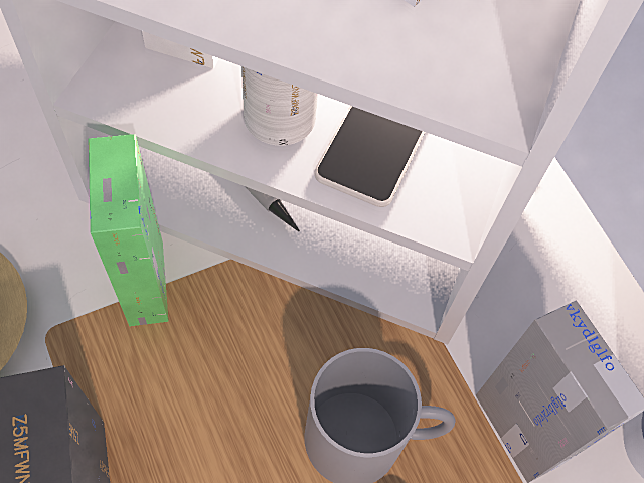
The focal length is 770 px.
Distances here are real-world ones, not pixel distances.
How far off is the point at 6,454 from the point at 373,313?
0.361 meters

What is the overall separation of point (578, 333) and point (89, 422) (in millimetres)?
387

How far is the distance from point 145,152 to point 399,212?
1.069 feet

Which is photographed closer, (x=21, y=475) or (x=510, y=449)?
(x=21, y=475)

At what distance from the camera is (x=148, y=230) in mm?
641

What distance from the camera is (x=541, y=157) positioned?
475 mm

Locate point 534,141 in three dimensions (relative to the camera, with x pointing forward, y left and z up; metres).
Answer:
(0.471, -0.131, 0.061)

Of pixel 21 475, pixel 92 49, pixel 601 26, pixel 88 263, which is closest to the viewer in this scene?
pixel 601 26

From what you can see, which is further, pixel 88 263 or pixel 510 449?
pixel 88 263

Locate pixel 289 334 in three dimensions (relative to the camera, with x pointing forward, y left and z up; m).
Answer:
(0.746, 0.032, -0.090)

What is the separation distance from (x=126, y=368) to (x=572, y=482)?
1.385 ft

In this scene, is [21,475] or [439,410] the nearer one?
[21,475]

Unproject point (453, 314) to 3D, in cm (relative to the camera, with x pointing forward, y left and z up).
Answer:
(69.3, -11.9, -6.6)

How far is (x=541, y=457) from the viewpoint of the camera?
0.643m

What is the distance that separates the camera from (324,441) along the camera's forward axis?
593 mm

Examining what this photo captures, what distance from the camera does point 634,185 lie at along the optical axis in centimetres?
178.1

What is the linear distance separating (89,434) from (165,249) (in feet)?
0.746

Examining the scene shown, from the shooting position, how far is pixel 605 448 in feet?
2.335

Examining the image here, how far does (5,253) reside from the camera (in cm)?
77.0

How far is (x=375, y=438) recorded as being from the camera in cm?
69.8

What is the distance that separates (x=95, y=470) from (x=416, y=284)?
13.56 inches

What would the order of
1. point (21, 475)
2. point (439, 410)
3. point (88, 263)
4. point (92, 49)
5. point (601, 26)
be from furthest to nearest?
point (88, 263) > point (92, 49) > point (439, 410) > point (21, 475) > point (601, 26)

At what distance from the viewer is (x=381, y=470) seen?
64.1 cm
